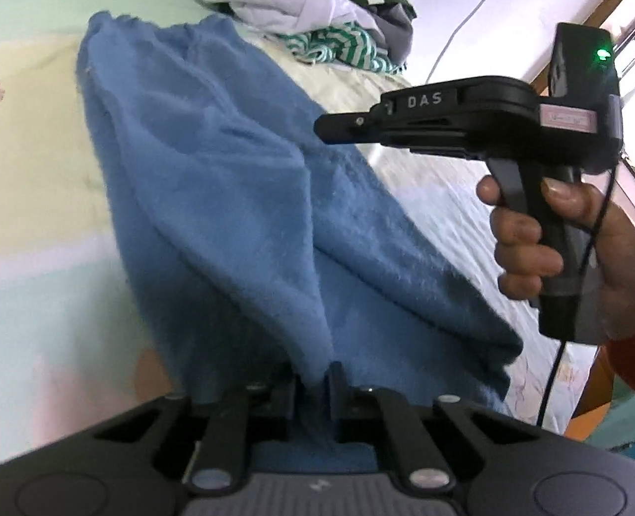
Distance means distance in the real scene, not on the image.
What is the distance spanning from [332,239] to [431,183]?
0.217 m

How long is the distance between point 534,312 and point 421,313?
20.1 cm

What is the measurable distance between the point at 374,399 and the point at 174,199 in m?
0.144

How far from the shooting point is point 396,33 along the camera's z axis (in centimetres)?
53.2

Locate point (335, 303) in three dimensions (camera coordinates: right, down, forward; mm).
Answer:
(11, 29, 233)

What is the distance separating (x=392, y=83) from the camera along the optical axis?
0.583 m

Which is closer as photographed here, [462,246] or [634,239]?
[634,239]

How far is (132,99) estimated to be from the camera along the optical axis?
9.47 inches

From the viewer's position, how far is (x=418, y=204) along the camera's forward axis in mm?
369

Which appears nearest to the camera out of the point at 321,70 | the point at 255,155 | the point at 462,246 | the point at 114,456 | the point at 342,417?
the point at 114,456

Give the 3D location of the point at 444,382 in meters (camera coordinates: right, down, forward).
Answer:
(0.085, 0.083, 0.230)

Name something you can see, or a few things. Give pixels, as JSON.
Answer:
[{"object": "blue towel", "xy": [232, 189]}]

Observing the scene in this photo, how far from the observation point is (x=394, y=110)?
188 mm

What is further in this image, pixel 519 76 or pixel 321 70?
pixel 519 76

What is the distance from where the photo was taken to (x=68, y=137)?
8.75 inches

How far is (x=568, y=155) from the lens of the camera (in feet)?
0.505

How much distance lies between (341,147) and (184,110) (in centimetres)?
13.6

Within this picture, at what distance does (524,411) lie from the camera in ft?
0.852
